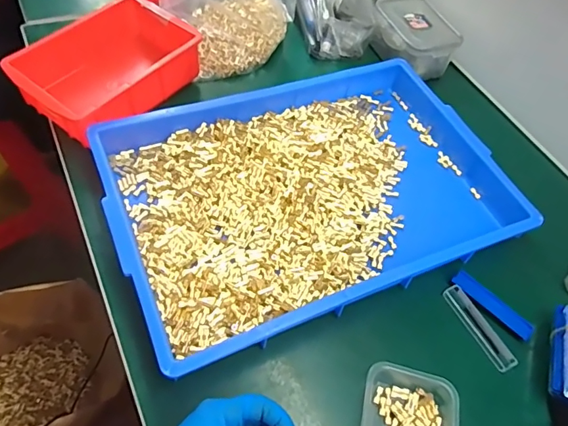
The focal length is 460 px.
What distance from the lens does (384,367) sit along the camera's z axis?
398mm

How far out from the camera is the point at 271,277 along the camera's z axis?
1.503 ft

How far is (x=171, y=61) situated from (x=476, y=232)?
16.17 inches

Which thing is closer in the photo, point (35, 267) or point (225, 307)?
point (225, 307)

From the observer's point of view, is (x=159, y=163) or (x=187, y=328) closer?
(x=187, y=328)

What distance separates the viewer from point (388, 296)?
0.475 metres

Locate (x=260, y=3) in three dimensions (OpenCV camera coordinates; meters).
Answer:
(-0.034, -0.308, 0.673)

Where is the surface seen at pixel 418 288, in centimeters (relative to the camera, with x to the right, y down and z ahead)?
(14.1, 7.9, 47.9)

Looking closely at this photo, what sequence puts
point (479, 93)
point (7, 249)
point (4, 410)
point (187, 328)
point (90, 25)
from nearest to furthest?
point (187, 328) < point (90, 25) < point (479, 93) < point (4, 410) < point (7, 249)

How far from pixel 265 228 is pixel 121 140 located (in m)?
0.196

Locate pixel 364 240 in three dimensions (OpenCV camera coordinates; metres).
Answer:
(0.088, 0.031, 0.499)

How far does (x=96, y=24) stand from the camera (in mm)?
583

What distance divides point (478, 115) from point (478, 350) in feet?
1.279

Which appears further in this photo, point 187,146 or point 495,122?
point 495,122

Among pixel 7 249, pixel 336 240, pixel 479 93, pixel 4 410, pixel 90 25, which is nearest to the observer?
pixel 336 240

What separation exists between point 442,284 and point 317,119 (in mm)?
257

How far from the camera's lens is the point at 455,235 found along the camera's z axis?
518 millimetres

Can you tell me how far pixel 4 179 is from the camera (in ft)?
4.676

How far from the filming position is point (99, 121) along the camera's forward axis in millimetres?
501

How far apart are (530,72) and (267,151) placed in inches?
21.80

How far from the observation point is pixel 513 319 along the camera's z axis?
46.9cm

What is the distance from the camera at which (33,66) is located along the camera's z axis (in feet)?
1.788

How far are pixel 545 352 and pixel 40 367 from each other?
1083 mm
